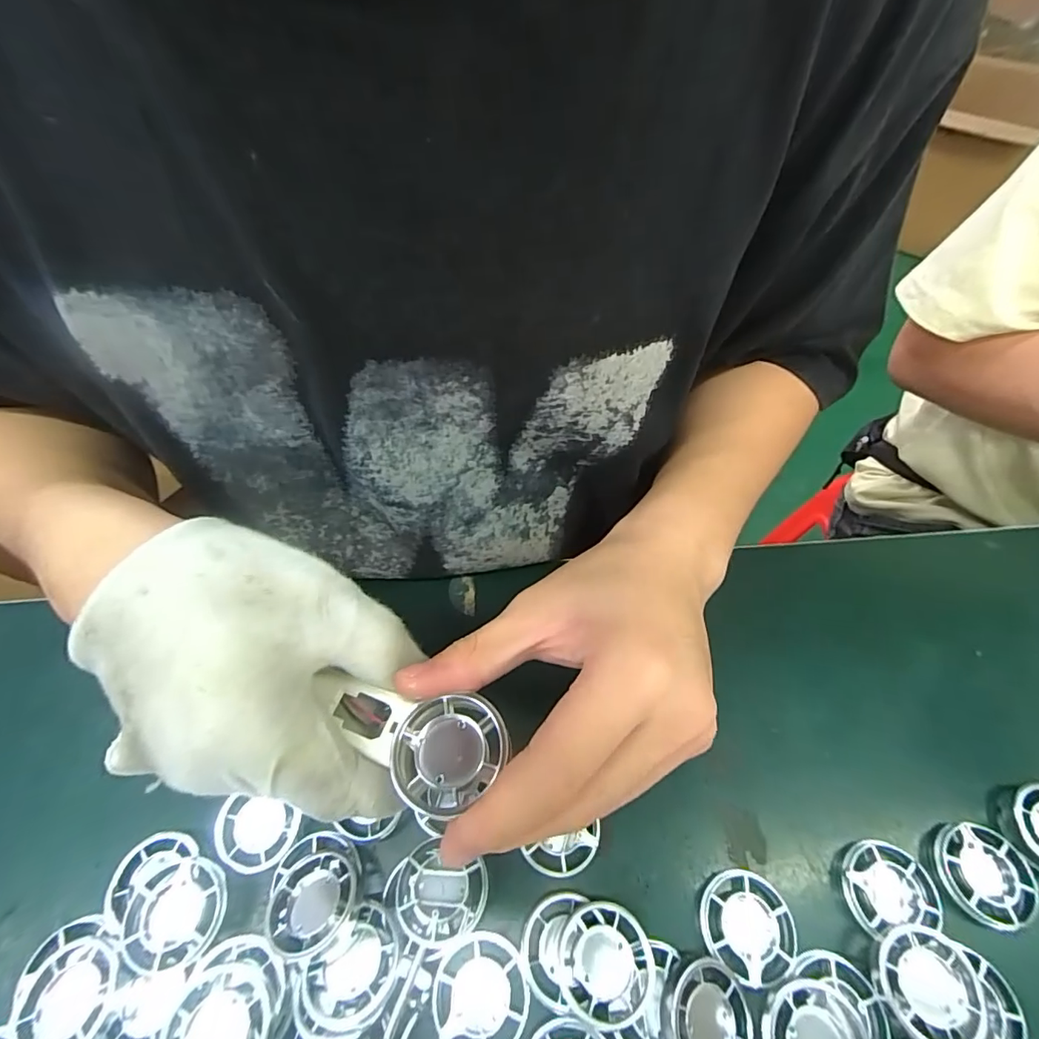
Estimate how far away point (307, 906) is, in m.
0.208
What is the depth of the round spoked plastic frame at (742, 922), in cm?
21.9
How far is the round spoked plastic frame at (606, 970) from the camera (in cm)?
20.6
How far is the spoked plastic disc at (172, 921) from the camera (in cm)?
21.1
